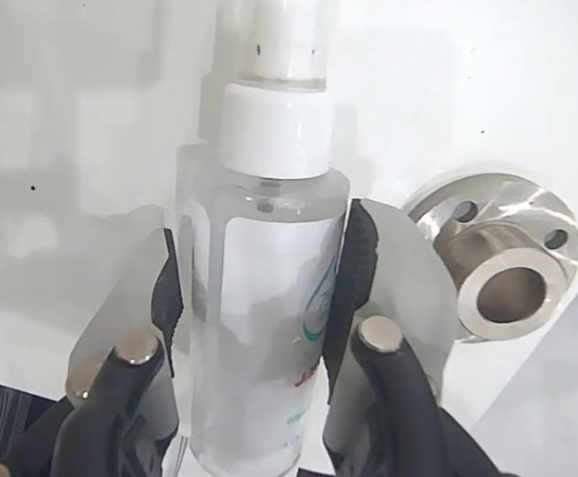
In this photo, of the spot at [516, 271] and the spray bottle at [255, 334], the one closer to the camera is the spray bottle at [255, 334].
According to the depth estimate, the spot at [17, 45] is 11.7 cm from the camera.
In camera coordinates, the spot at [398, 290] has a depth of 9.6 cm.
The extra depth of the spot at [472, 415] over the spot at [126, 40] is 5.8 cm.
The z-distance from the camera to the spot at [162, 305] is 10.0 cm.
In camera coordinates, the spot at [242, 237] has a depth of 9.4 cm.
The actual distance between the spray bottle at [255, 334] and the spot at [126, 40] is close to 8.6 cm.
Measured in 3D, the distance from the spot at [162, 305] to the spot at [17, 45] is 8.5 cm.
